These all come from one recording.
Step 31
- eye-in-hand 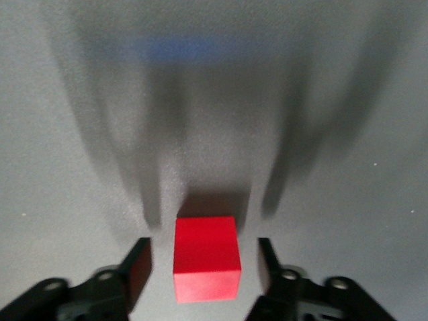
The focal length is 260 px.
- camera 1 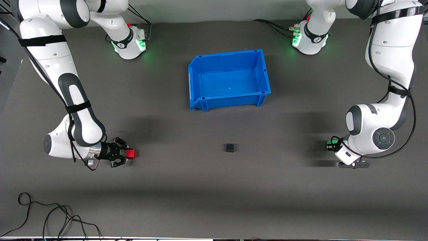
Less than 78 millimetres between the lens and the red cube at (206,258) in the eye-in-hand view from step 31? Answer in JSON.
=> {"answer": false}
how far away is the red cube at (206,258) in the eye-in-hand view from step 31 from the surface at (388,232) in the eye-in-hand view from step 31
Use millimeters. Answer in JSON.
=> {"answer_mm": 129}
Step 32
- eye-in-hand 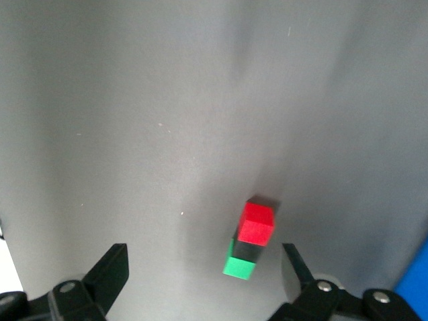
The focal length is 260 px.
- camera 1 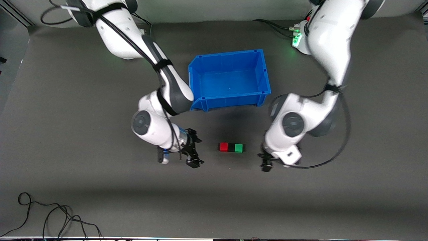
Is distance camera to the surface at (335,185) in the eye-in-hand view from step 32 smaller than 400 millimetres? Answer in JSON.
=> {"answer": true}
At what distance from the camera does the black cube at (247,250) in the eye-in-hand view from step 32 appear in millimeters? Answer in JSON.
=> {"answer_mm": 331}
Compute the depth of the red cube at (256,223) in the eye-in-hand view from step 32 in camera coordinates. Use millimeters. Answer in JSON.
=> {"answer_mm": 286}
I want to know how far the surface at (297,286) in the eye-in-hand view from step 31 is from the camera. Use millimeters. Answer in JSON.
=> {"answer_mm": 105}
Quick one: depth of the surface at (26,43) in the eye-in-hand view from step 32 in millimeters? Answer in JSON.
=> {"answer_mm": 257}
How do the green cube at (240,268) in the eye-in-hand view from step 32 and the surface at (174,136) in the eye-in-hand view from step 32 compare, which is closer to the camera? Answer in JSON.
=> {"answer": "surface at (174,136) in the eye-in-hand view from step 32"}
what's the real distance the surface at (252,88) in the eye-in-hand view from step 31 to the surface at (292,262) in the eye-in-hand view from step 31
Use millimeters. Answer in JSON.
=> {"answer_mm": 133}
